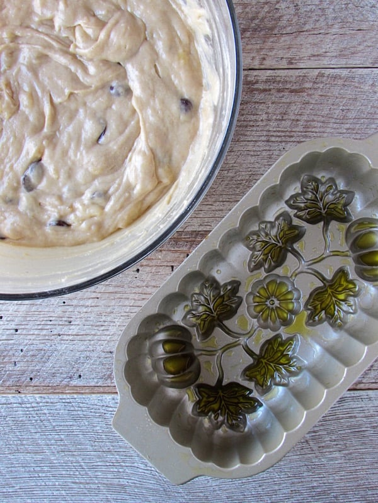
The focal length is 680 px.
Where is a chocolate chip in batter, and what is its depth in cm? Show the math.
Position in the image: (33, 176)
Edge pixels: (26, 190), (40, 159)
Size in pixels = √((40 - 26)² + (190 - 159)²) = 34 px
True size ≈ 1.9 cm
Depth = focal length · true size / size in pixels = 680 · 1.9 / 34 = 38.0 cm
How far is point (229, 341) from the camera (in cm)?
39.8
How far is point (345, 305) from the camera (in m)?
0.386
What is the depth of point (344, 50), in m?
0.390
